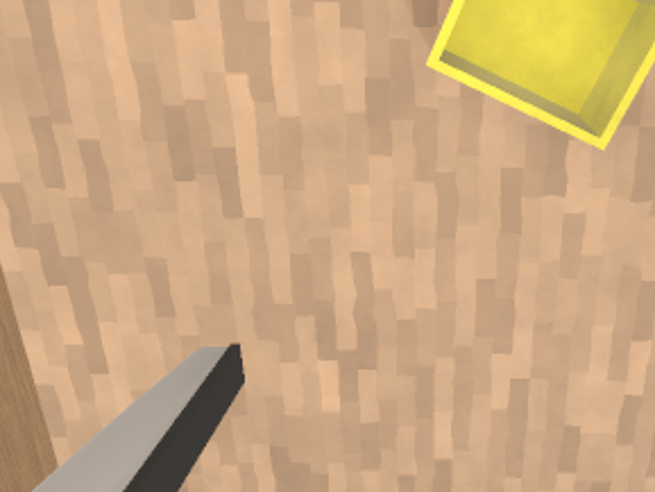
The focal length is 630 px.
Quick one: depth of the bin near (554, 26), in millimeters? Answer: 359 millimeters.
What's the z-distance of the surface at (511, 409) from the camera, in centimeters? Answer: 47.1 centimeters.
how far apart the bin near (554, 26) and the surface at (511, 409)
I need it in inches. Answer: 11.1 inches.
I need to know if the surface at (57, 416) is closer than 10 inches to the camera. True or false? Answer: False.
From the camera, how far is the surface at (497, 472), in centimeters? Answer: 49.6 centimeters.
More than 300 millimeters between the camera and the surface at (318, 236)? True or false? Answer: True.
